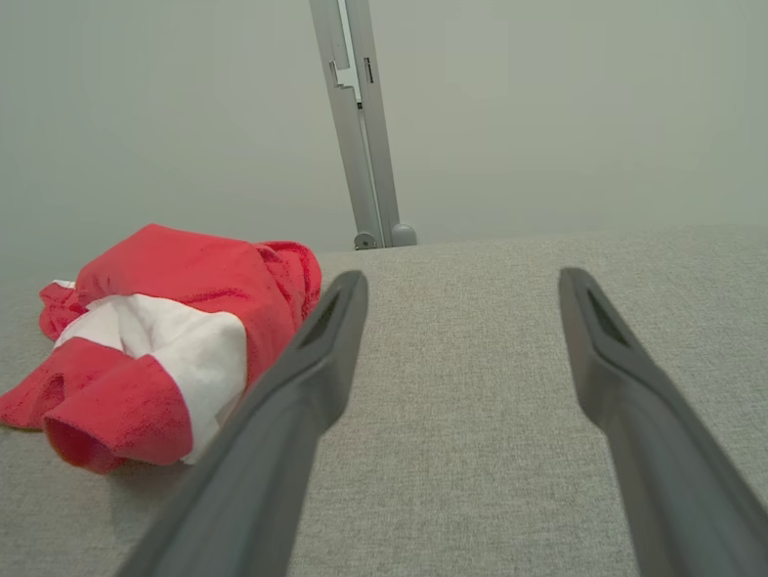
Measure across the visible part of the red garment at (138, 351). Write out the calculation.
Real size ~ 13.2 cm
Endpoints: (63, 456), (222, 237)
Size in pixels = sqrt((222 - 63)**2 + (456 - 237)**2) = 271 px
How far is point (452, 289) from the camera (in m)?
0.367
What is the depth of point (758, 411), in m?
0.249
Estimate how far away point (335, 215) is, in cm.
65.7
